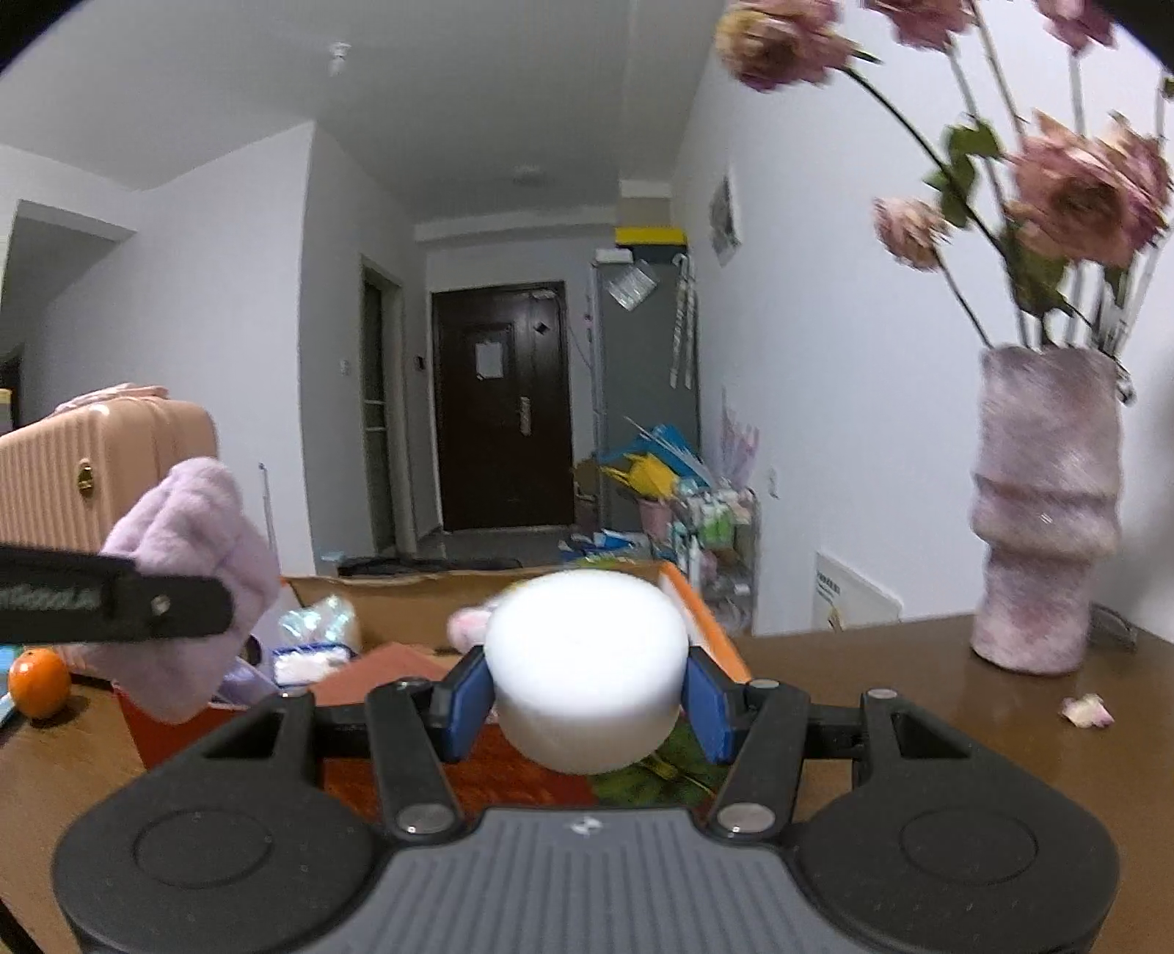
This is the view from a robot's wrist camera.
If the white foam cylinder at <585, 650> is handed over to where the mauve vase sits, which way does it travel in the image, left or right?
Right.

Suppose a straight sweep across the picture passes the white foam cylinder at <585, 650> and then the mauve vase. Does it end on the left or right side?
Right.

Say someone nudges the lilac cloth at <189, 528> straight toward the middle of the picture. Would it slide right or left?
Right.

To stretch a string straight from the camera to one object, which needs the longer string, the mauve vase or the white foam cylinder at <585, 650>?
The mauve vase.

